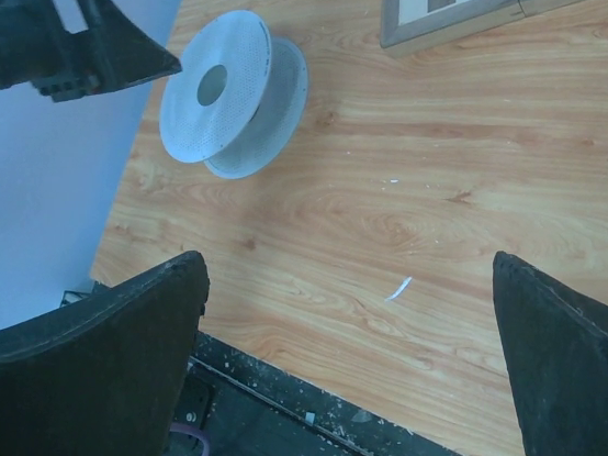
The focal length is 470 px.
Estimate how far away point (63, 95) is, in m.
0.398
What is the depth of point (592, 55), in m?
0.387
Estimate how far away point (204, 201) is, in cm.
62.4
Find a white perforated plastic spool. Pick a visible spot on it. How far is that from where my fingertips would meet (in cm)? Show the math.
Where the fingertips would meet: at (344, 264), depth ≈ 14.9 cm
White perforated plastic spool: at (207, 106), depth ≈ 56.0 cm
Forward = object depth − fingertip depth = 56.0 − 14.9 = 41.1 cm
Right of the fingertips ≈ -17.9 cm
Down from the fingertips ≈ -13.8 cm
Total distance = √(forward² + right² + down²) = √(41.1² + (-17.9)² + (-13.8)²) = 46.9 cm
